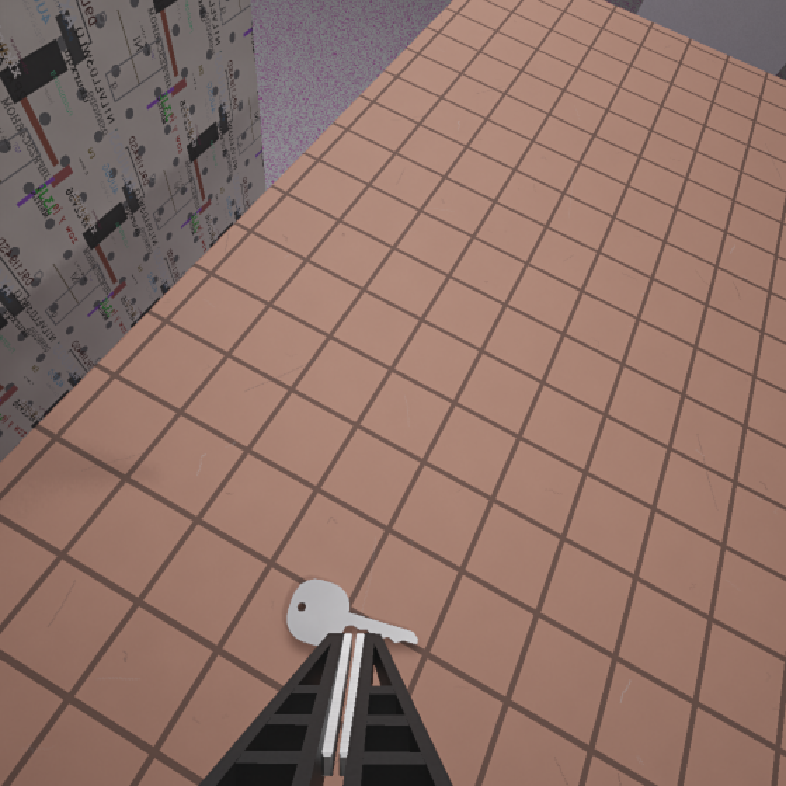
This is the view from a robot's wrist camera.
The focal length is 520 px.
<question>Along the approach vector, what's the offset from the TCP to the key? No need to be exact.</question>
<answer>0.11 m</answer>
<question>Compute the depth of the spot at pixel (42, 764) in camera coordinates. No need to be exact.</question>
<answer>0.20 m</answer>
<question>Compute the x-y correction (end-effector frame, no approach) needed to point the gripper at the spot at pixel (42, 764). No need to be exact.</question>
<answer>Left: 0.12 m, down: 0.09 m</answer>
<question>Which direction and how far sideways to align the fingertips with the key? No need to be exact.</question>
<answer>Left: 0.02 m</answer>
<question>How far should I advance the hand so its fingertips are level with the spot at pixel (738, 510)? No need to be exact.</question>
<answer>0.17 m</answer>
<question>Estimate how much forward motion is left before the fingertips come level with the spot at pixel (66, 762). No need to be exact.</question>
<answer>0.07 m</answer>
